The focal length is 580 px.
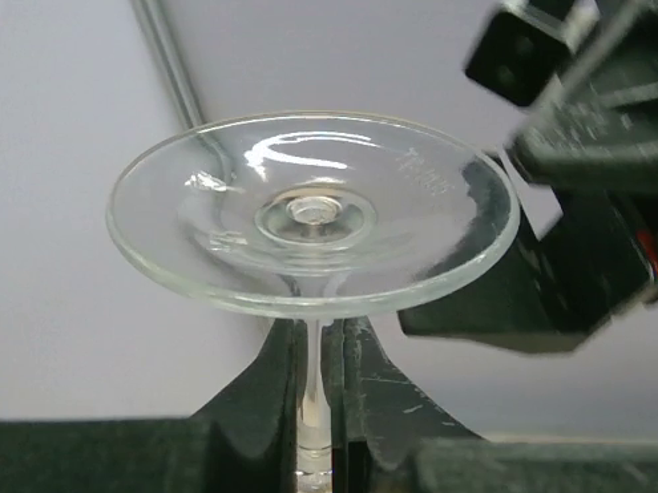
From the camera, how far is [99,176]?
2.326 ft

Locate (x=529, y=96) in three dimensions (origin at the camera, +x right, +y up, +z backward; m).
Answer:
(0.097, 0.072, -0.277)

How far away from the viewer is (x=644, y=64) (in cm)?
17.5

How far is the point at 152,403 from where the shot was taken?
2.450 feet

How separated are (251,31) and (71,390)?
49.7 cm

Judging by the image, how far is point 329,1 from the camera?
0.698 meters

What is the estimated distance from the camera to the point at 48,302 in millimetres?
634

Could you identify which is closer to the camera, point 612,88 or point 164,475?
point 164,475

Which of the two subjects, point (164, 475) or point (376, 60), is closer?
point (164, 475)

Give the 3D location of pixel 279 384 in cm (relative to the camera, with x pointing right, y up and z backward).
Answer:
(-0.8, -2.3, -9.4)

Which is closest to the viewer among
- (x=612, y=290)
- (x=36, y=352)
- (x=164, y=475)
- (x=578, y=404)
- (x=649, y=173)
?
(x=164, y=475)

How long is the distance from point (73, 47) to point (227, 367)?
494mm

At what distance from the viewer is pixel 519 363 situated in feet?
2.725

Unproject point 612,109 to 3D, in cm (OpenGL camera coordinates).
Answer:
(7.7, 3.7, -15.7)

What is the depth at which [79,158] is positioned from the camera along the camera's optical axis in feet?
2.249

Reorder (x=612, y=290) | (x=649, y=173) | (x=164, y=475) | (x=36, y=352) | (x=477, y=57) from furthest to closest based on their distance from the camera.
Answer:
1. (x=36, y=352)
2. (x=477, y=57)
3. (x=612, y=290)
4. (x=649, y=173)
5. (x=164, y=475)

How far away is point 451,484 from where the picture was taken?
0.116ft

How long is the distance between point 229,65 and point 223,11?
7.0cm

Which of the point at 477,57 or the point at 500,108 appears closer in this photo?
the point at 477,57

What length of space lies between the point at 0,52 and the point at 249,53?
298 millimetres

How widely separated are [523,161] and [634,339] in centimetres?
71.1

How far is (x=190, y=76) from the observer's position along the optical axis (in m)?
0.823

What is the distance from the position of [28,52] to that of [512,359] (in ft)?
2.424
